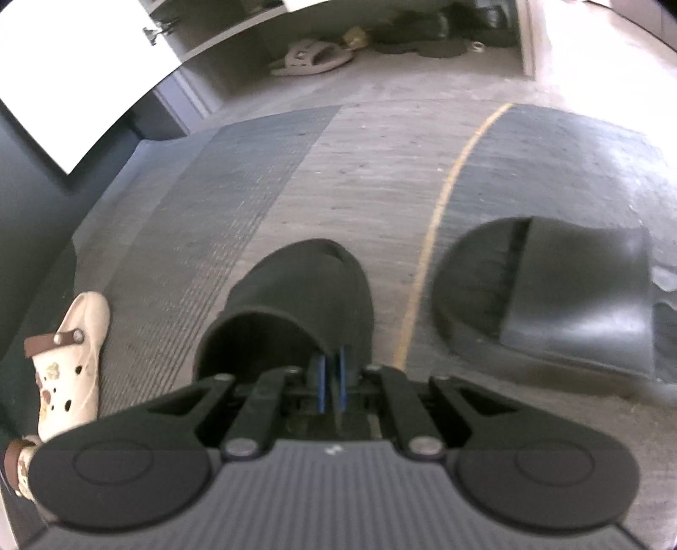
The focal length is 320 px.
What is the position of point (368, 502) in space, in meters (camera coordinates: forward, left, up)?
(0.042, -0.005, -0.036)

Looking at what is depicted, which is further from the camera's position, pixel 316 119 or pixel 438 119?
pixel 316 119

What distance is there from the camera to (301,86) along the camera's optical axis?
1.876 feet

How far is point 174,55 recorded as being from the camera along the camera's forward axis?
0.55m

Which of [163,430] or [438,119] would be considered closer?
[163,430]

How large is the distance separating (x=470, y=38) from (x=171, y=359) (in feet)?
2.38

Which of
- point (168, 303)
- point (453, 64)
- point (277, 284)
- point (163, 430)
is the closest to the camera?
point (163, 430)

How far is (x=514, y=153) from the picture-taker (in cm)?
27.3

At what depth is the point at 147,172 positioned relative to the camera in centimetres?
63.3

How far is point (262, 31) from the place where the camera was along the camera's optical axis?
713 millimetres

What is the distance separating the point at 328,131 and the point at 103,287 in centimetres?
45.5

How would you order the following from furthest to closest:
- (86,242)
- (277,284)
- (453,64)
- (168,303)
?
(86,242)
(453,64)
(168,303)
(277,284)

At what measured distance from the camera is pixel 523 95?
0.33m

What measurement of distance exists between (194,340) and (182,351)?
1.9cm

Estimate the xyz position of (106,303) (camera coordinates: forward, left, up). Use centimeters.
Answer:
(39.5, 36.1, -3.5)

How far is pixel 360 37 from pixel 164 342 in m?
0.74

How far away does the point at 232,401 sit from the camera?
8.2 centimetres

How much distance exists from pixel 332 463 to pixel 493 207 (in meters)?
0.26

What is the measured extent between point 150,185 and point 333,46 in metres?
0.52

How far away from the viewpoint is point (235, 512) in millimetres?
39

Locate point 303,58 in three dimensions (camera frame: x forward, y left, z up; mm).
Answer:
(578, 76, 505)

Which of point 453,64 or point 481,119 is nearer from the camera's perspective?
point 481,119

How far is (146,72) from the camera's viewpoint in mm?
514
